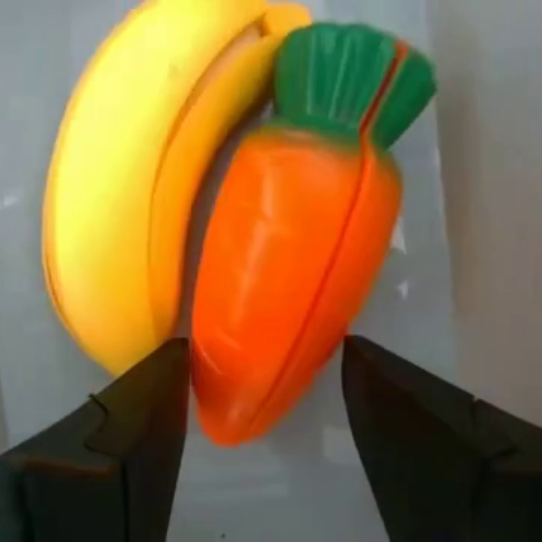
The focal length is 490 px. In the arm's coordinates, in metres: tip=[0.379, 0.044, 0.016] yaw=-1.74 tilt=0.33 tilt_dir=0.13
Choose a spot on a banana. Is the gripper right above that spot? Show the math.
Banana: pixel (128, 196)
Going straight down, the gripper lands at: (263, 353)
Gap right in the image ≈ -0.030 m
Gap up in the image ≈ 0.034 m
Image right, in the arm's axes = (cos(yaw), sin(yaw)) = (cos(-1.74), sin(-1.74)) = (-0.168, -0.986)
Image up, in the arm's axes = (-sin(yaw), cos(yaw)) = (0.986, -0.168)
Move = gap right * image right + gap up * image up = -0.030 * (-0.168, -0.986) + 0.034 * (0.986, -0.168) = (0.039, 0.024) m
Target = tip + move = (0.379, 0.044) + (0.039, 0.024) = (0.418, 0.068) m
Length of the move = sqrt(0.039^2 + 0.024^2) = 0.046 m
Lined up (within 0.02 m)? 0.046 >= 0.02, so no
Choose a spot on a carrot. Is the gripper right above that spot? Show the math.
Carrot: pixel (289, 286)
Going straight down, the gripper lands at: (263, 353)
Gap right in the image ≈ 0.006 m
Gap up in the image ≈ 0.015 m
Image right, in the arm's axes = (cos(yaw), sin(yaw)) = (cos(-1.74), sin(-1.74)) = (-0.168, -0.986)
Image up, in the arm's axes = (-sin(yaw), cos(yaw)) = (0.986, -0.168)
Move = gap right * image right + gap up * image up = 0.006 * (-0.168, -0.986) + 0.015 * (0.986, -0.168) = (0.014, -0.008) m
Target = tip + move = (0.379, 0.044) + (0.014, -0.008) = (0.393, 0.036) m
Length of the move = sqrt(0.014^2 + (-0.008)^2) = 0.016 m
Lined up (within 0.02 m)? 0.016 < 0.02, so yes
